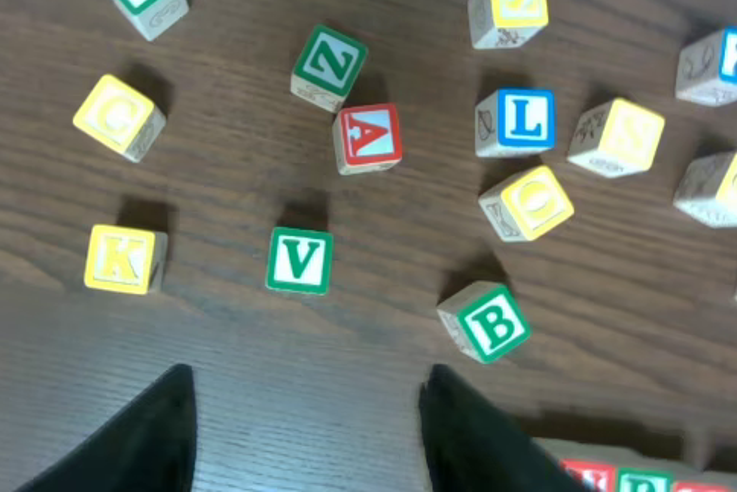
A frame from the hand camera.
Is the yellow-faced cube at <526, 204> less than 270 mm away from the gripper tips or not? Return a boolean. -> True
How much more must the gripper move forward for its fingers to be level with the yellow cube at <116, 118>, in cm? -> 16.5
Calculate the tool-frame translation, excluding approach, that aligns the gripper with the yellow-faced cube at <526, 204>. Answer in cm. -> right 11.2, down 3.2
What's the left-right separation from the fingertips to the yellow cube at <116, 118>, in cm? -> left 9.1
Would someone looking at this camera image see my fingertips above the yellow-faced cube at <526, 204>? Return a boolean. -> False
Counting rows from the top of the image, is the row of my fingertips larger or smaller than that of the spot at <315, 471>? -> Smaller
